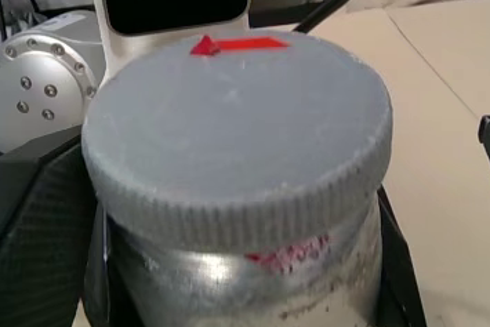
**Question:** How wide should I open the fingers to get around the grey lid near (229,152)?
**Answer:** Close to 4.5 centimetres.

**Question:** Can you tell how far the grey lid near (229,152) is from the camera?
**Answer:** The camera is 7.4 centimetres from the grey lid near (229,152).

